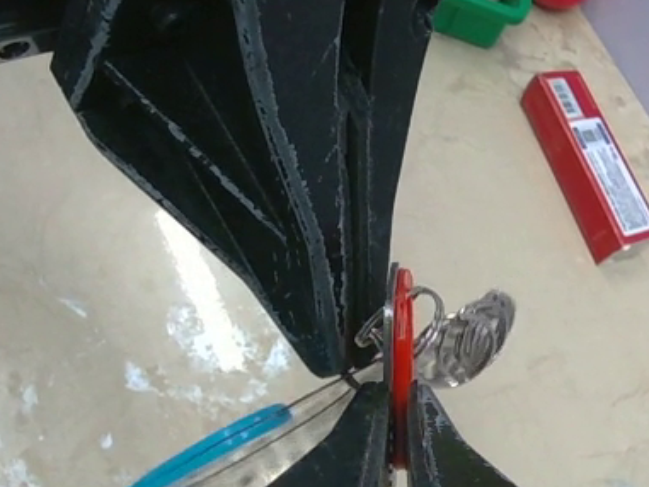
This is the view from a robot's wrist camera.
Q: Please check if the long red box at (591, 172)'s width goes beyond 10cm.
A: No
